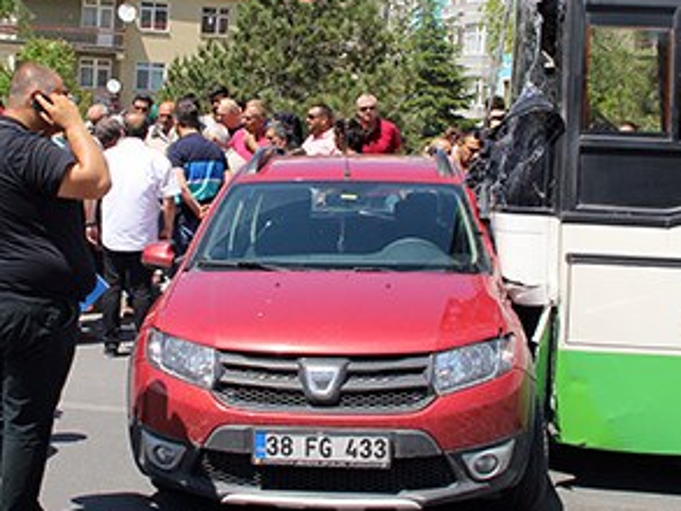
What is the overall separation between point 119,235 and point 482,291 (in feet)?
15.3

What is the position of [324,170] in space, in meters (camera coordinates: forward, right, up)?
(7.97, -0.10, 0.49)

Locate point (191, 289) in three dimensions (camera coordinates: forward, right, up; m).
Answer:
(6.68, -0.73, -0.16)

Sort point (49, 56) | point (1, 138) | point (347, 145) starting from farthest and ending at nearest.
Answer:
1. point (49, 56)
2. point (347, 145)
3. point (1, 138)

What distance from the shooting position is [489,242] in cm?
766

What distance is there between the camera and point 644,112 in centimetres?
700

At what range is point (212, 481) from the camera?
6069mm

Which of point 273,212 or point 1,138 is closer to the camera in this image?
point 1,138

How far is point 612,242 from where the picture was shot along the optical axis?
6986 mm

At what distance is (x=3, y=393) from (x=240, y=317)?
1.13 meters

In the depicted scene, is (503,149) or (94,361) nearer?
(503,149)

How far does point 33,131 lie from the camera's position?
5.78 m

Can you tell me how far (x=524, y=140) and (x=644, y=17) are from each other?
0.89 metres

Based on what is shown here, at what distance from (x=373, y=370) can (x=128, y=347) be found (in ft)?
19.3

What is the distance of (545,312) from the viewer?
23.3 feet

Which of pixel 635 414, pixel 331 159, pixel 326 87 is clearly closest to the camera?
pixel 635 414

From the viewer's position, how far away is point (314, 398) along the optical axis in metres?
5.91

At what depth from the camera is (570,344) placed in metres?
7.02

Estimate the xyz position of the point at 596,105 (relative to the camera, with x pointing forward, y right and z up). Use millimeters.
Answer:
(7020, 1300, 763)

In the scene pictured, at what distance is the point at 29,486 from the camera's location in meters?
5.73

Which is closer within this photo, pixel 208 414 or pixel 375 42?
pixel 208 414

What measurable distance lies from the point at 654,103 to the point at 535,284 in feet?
3.61

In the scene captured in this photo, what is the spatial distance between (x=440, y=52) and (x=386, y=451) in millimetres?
52022
